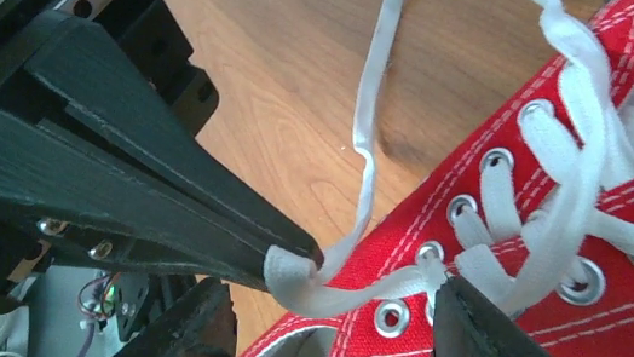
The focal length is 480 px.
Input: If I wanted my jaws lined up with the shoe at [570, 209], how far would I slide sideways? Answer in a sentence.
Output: The side offset from the fingertips to the shoe at [570, 209] works out to 5.1 cm to the right.
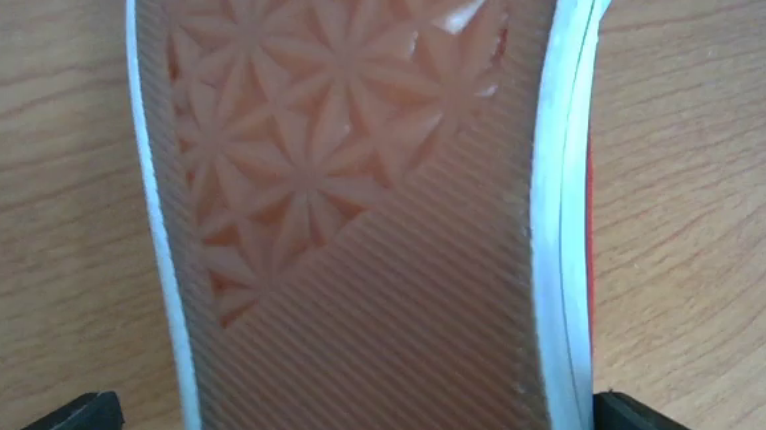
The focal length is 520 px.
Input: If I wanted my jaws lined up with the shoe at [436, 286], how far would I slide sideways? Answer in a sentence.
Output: The side offset from the fingertips to the shoe at [436, 286] works out to 1.1 cm to the right.
